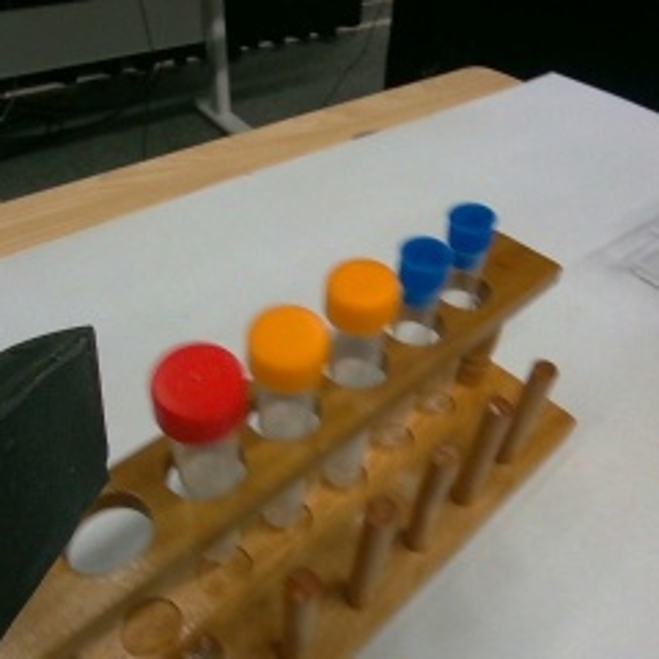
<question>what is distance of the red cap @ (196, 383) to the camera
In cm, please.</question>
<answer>approximately 12.7 centimeters</answer>
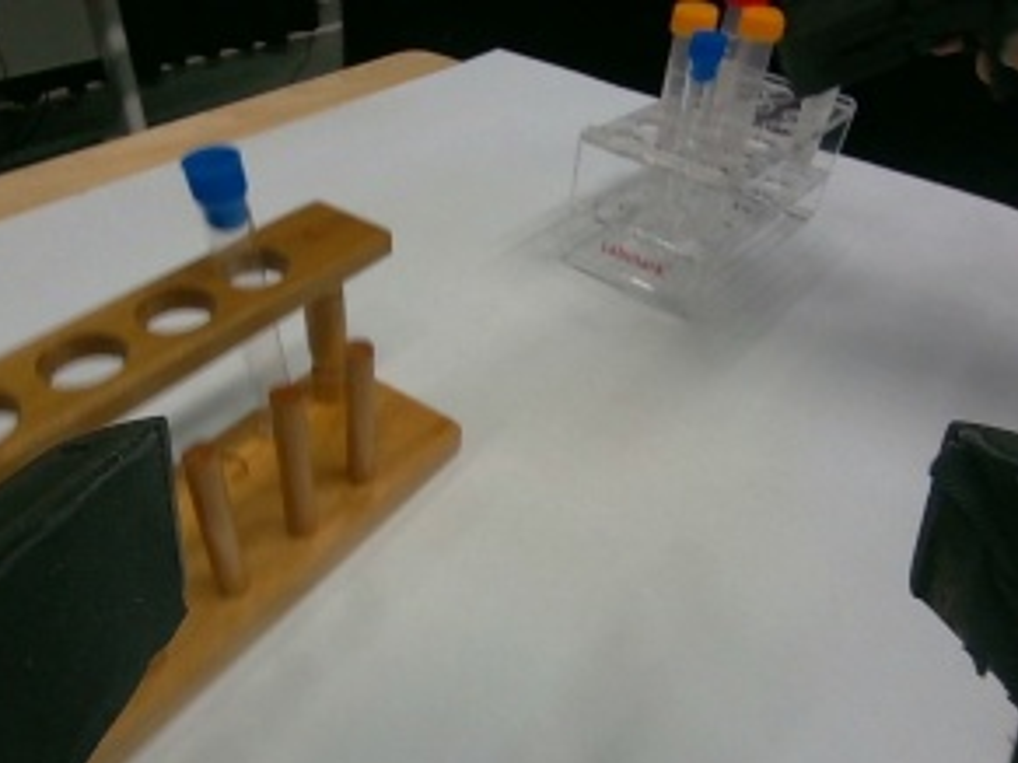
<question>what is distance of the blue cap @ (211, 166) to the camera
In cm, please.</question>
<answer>approximately 20.3 centimeters</answer>
